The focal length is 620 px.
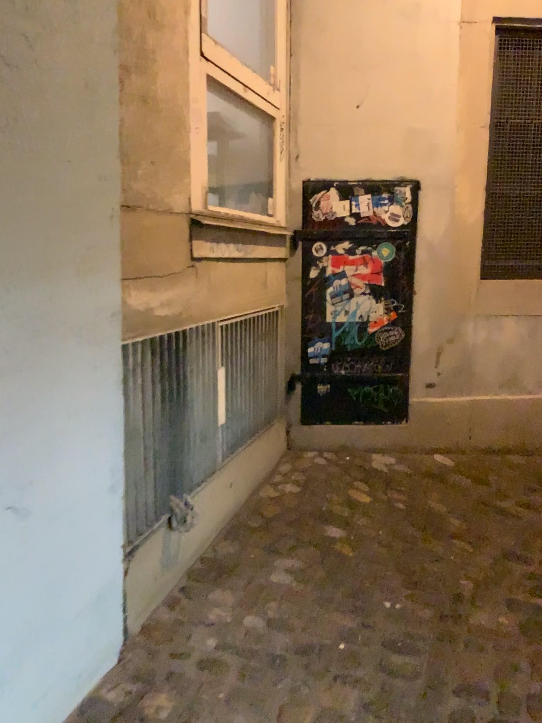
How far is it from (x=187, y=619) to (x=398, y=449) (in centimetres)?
168

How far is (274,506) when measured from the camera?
2.71 metres

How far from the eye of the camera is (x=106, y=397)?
1.62 m

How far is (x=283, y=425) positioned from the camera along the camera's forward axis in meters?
3.21

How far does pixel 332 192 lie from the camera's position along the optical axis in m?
3.06

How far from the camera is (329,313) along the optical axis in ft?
10.4

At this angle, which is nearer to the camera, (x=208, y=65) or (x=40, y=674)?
(x=40, y=674)

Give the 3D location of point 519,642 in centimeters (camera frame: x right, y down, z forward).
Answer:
(75, 85, 187)

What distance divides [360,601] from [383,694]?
1.32 ft

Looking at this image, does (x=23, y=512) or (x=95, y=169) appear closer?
(x=23, y=512)

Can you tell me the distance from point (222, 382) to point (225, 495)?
47cm

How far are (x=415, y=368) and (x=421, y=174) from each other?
3.23 ft

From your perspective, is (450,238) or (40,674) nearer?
(40,674)

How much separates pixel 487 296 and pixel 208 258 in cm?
166

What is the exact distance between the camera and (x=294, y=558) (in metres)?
2.31

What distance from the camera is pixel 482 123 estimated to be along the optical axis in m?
3.04

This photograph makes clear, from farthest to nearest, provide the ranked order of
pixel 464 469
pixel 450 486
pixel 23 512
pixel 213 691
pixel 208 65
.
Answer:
pixel 464 469 > pixel 450 486 > pixel 208 65 > pixel 213 691 > pixel 23 512

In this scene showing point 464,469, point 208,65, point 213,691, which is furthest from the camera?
point 464,469

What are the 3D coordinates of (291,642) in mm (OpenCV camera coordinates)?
(63, 848, 1872)

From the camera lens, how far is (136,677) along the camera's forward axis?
1706mm

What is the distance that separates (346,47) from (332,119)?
34cm

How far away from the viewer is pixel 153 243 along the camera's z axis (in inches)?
73.4

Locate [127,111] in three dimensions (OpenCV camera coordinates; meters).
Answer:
(-0.39, -0.69, 1.68)
